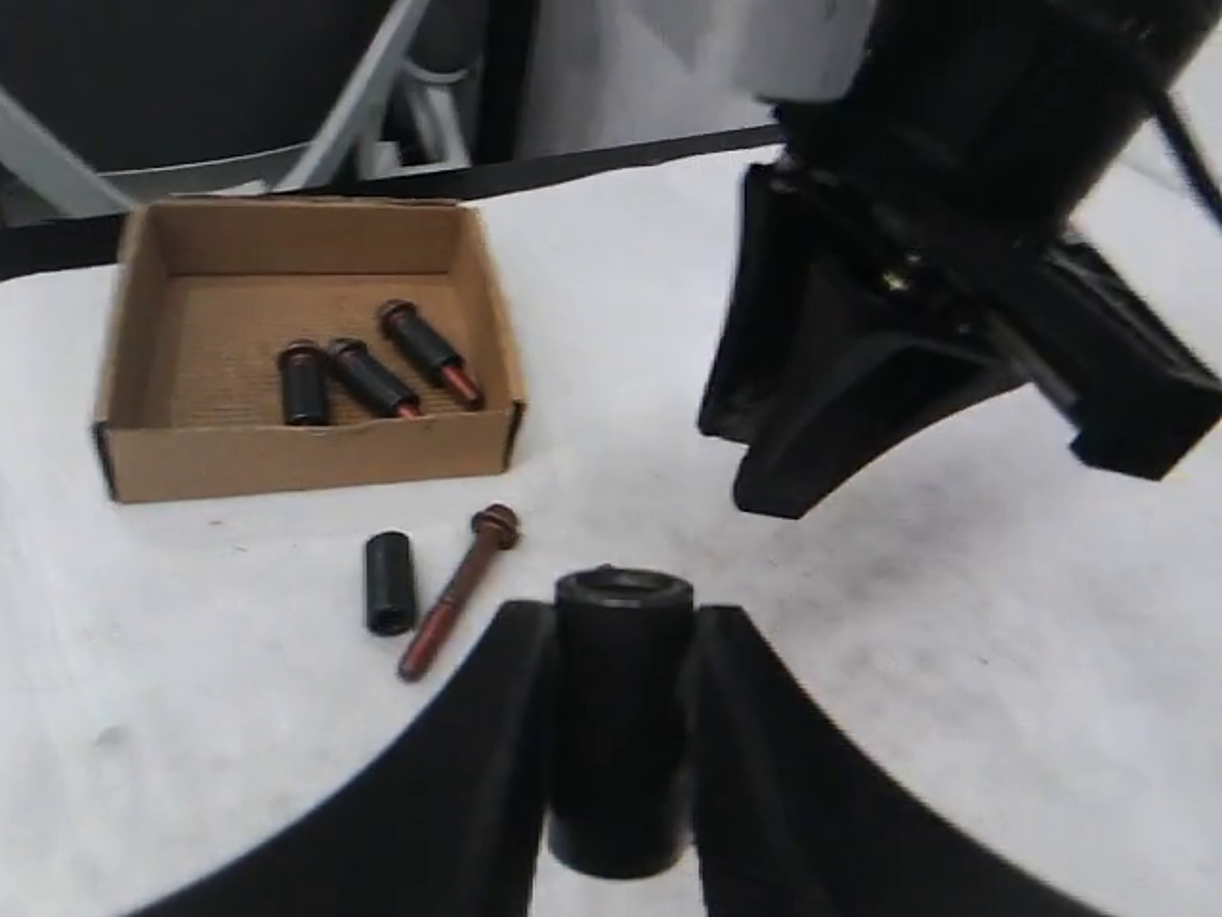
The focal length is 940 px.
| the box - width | 160 mm |
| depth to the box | 357 mm |
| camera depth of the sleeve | 107 mm |
